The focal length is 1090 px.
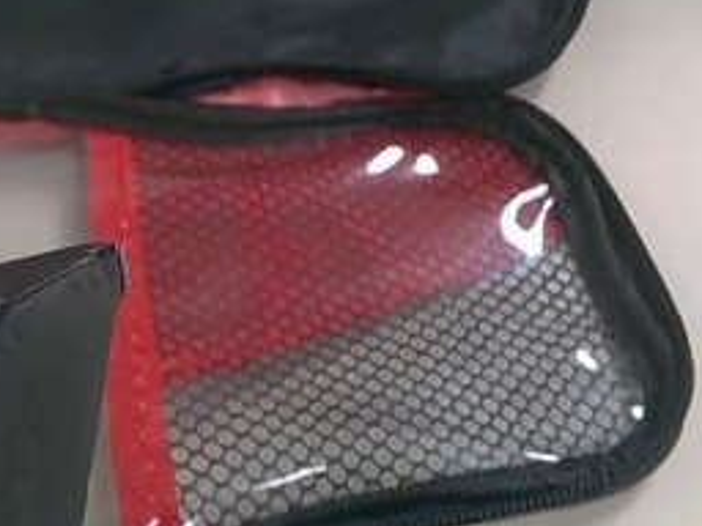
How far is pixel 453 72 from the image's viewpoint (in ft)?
0.799

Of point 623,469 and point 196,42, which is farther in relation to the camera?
point 196,42

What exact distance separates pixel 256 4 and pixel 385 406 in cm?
12.5

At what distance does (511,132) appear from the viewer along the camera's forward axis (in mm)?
235

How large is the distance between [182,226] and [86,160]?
0.041m

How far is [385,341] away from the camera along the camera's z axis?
20.2cm

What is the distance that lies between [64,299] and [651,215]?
16.8 cm

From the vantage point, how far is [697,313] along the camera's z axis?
0.217 metres

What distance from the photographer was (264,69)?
0.248m

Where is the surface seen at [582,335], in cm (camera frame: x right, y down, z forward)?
(4.3, 1.3, 20.4)

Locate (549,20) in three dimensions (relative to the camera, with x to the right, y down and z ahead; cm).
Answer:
(4.8, -5.9, 26.0)

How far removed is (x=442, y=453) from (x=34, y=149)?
122 millimetres

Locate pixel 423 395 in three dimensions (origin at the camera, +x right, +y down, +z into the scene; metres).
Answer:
(0.013, 0.023, 0.193)

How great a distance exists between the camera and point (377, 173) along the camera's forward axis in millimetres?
228

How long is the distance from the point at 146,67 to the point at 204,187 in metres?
0.046

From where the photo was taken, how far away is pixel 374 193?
22.5 centimetres

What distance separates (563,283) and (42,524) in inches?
5.74

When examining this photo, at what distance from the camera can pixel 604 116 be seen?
0.252m

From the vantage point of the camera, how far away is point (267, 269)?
21.2 centimetres
